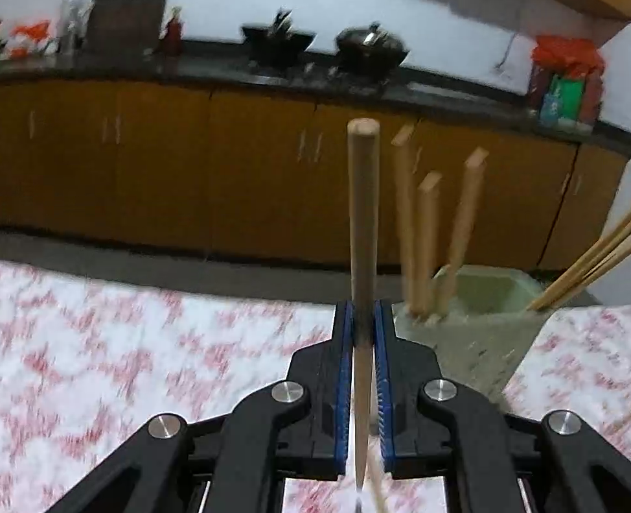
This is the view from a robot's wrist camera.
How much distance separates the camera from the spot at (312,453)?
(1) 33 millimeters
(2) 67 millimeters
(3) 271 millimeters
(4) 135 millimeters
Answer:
2
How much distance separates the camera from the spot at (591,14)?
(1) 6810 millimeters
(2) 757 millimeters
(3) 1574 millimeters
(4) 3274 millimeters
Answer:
3
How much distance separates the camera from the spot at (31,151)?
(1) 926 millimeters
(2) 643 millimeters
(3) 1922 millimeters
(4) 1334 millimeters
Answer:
4
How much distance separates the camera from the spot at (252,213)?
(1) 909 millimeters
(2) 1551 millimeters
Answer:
2
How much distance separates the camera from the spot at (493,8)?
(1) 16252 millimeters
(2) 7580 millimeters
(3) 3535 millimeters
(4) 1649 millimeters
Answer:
4
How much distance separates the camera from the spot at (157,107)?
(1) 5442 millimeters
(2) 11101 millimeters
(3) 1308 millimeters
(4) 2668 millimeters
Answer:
3
